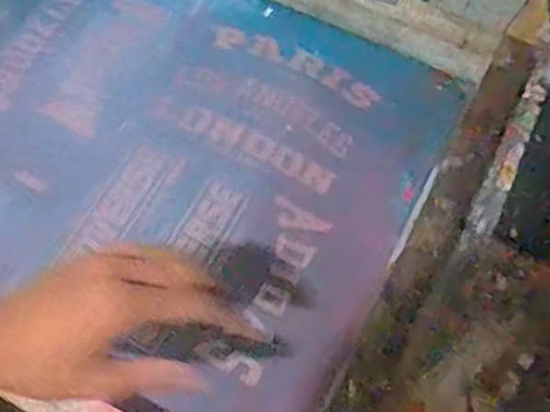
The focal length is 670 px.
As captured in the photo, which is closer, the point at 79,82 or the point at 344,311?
the point at 344,311

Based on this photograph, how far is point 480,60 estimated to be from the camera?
2.023ft

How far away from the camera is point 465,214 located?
57.6cm

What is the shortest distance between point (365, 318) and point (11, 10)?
16.28 inches

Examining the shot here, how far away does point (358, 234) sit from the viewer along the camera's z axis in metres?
0.560

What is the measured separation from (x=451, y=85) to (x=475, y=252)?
145 millimetres

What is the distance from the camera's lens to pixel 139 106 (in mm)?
602

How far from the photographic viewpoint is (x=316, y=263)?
547mm

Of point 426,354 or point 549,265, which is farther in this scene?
point 549,265

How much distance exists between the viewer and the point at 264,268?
53.7cm

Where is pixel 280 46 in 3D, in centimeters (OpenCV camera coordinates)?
(0.1, -14.4, 63.8)

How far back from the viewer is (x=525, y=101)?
627 millimetres

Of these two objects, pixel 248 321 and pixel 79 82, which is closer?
pixel 248 321

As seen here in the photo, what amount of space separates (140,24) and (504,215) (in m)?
0.358

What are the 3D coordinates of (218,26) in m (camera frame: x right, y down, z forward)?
(-0.055, -0.165, 0.638)

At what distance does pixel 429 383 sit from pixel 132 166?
0.965 ft

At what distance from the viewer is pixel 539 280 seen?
1.866ft

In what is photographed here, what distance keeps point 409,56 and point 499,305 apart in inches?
9.05

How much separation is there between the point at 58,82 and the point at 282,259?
26.2 cm

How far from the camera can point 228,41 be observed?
0.633m

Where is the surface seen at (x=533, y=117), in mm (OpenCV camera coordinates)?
(212, -72, 627)
